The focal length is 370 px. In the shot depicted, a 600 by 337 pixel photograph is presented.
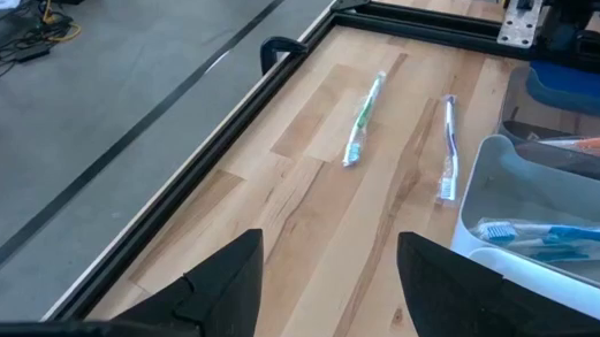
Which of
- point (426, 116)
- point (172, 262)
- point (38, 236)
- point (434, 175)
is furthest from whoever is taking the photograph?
point (38, 236)

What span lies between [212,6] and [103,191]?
1.678m

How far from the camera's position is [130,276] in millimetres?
391

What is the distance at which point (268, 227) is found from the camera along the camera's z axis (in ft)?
1.386

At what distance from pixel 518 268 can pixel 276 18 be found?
2.470m

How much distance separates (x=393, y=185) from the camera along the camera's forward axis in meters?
0.450

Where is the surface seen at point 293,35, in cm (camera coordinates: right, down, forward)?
(-4.4, -82.9, 234.3)

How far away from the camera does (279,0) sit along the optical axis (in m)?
2.669

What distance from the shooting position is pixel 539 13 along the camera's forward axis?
63.6 centimetres

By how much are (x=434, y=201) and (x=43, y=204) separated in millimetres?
1722

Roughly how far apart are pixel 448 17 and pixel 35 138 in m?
2.020

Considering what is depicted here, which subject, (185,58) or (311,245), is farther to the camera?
(185,58)

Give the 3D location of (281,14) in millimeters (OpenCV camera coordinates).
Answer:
(-125, -1033, 2527)

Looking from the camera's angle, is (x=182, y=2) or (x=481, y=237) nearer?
(x=481, y=237)

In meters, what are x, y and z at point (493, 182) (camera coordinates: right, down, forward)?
(0.220, 0.016, 0.423)

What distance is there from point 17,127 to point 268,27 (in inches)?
60.84

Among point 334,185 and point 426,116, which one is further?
point 426,116

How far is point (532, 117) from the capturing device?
51.0 cm

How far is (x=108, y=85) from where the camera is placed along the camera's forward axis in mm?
2135

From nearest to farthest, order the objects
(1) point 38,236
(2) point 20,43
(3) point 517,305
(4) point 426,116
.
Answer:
(3) point 517,305 → (4) point 426,116 → (1) point 38,236 → (2) point 20,43

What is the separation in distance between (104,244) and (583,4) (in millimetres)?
1548

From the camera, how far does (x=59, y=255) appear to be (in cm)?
140.6

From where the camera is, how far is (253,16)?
100.17 inches
